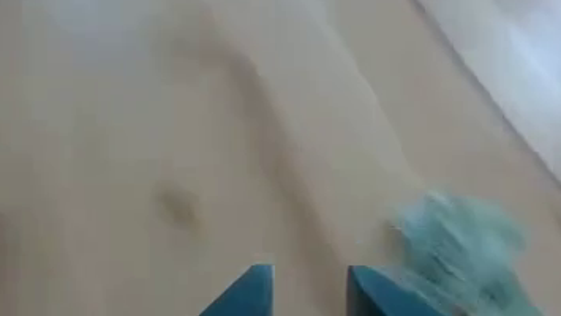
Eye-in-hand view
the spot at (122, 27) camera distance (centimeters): 25
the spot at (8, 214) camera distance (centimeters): 19
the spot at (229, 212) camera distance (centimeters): 19
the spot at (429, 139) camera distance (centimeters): 23
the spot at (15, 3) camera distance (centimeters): 25
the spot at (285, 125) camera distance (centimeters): 22
